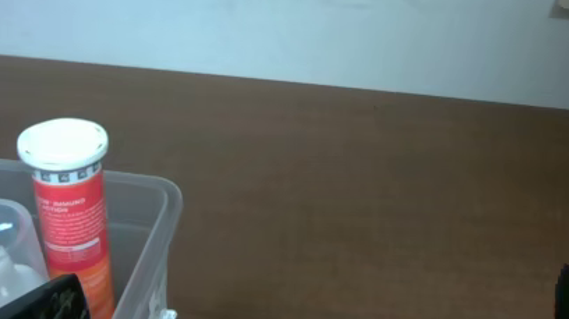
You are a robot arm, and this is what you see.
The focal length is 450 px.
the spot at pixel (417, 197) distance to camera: 42.3 cm.
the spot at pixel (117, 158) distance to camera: 43.6 cm.
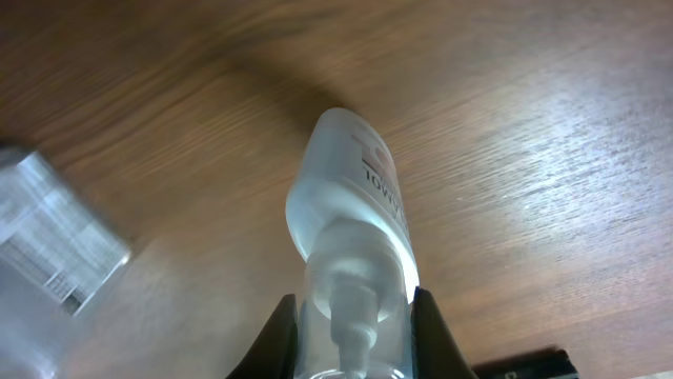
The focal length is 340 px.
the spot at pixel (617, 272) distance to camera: 24.9 cm.
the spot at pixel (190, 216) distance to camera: 24.9 cm.
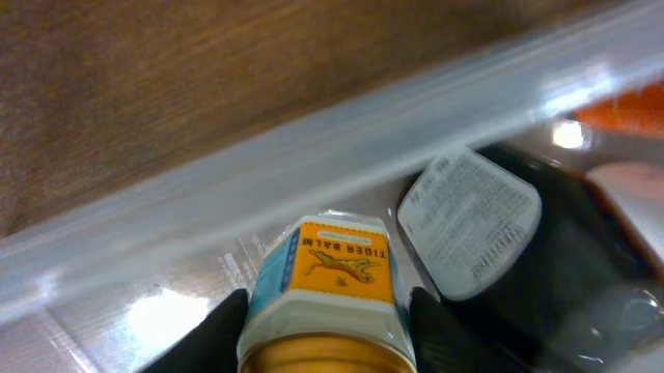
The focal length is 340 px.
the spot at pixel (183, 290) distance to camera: 15.4 cm.
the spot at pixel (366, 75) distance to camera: 12.9 cm.
